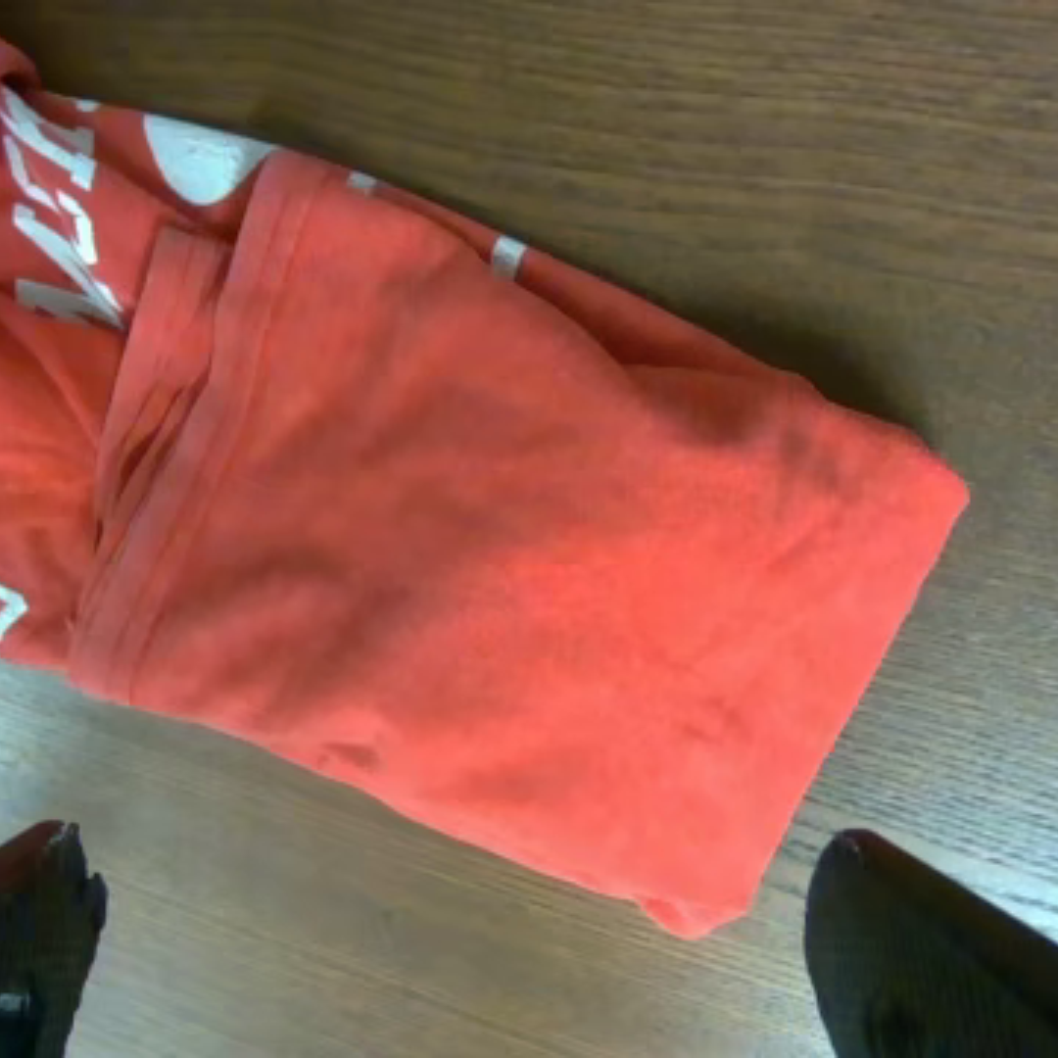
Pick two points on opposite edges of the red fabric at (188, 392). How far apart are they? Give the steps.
Physical size ≈ 15.0 cm
Opposite edges: (76, 679), (284, 151)
Apparent size = sqrt((284 - 76)^2 + (679 - 151)^2) = 567 px
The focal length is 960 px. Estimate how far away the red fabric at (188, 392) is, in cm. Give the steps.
Distance from the camera = focal length * physical size / apparent size = 960 * 15.0 / 567 = 25.4 cm
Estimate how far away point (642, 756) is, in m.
0.234
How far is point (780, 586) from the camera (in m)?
0.216
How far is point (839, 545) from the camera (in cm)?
20.9
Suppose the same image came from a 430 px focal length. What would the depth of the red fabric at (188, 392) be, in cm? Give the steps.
Distance from the camera = focal length * physical size / apparent size = 430 * 15.0 / 567 = 11.4 cm
